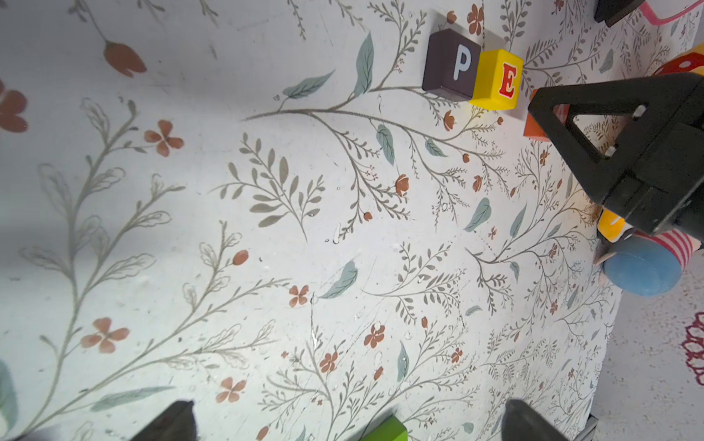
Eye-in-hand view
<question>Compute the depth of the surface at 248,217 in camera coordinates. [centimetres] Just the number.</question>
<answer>15.0</answer>
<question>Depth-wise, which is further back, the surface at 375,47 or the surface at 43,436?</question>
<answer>surface at 375,47</answer>
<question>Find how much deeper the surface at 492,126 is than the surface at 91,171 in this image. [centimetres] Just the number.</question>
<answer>12.2</answer>
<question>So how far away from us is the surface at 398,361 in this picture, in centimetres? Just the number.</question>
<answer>22.8</answer>
